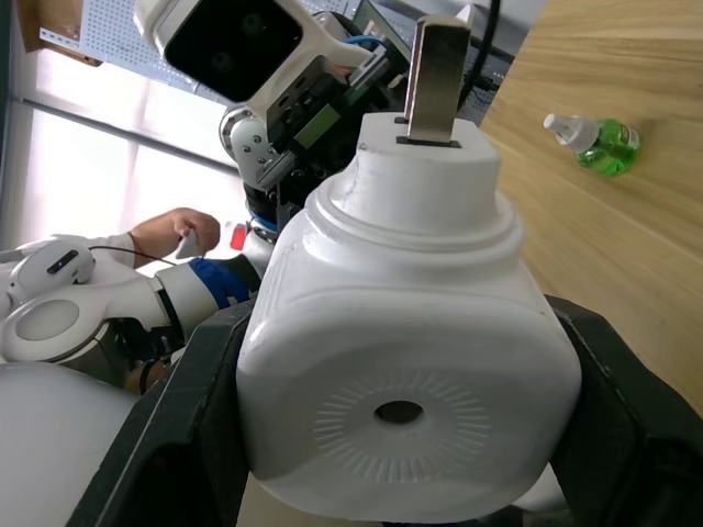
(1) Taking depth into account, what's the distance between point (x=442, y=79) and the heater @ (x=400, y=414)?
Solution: about 5.6 cm
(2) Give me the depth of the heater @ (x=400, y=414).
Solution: about 7.5 cm
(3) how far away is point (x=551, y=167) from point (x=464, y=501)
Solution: about 43.4 cm
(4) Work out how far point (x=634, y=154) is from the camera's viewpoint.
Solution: about 35.7 cm
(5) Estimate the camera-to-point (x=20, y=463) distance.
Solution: about 21.2 cm
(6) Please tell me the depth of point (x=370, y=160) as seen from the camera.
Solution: about 6.4 cm
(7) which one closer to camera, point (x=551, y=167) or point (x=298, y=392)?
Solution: point (x=298, y=392)
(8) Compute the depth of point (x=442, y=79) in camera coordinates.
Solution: about 6.7 cm
